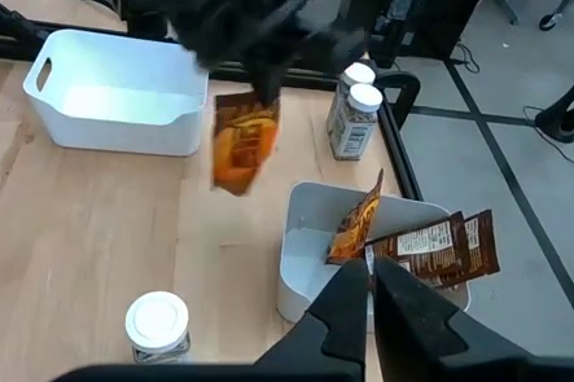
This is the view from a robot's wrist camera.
is the packet at column 246, row 128 over 3 centimetres wide
Answer yes or no.
=> Yes.
depth from camera for the white-capped jar at column 157, row 312
=> 31.3 centimetres or so.
